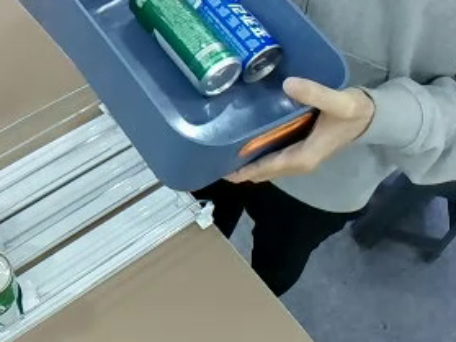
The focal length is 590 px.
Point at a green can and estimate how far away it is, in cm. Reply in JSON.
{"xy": [205, 59], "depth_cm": 55.1}
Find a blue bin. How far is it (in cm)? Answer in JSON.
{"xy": [198, 154], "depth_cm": 48.8}
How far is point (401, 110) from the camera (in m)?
0.51
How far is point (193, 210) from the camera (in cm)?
79.2
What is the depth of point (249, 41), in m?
0.56
